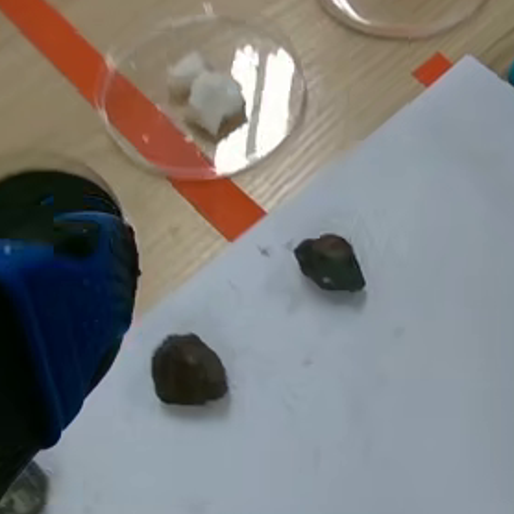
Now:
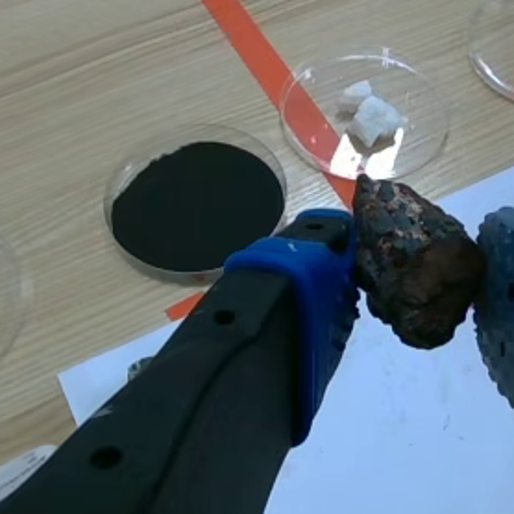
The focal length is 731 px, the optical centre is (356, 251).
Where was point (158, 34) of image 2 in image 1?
out of view
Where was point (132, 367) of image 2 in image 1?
out of view
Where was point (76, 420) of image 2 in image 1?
out of view
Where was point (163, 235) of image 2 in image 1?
out of view
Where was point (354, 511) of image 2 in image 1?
out of view
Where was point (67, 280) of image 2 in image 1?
out of view
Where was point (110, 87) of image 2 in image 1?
out of view
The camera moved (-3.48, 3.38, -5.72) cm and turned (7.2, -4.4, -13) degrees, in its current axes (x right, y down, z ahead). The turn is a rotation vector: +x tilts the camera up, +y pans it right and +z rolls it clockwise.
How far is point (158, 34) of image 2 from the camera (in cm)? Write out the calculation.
Same point in image 1: out of view, so can't triangulate
Depth by eye ≈ 42.0 cm
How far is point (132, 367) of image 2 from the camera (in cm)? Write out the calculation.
Same point in image 1: out of view, so can't triangulate
Depth by eye ≈ 30.5 cm
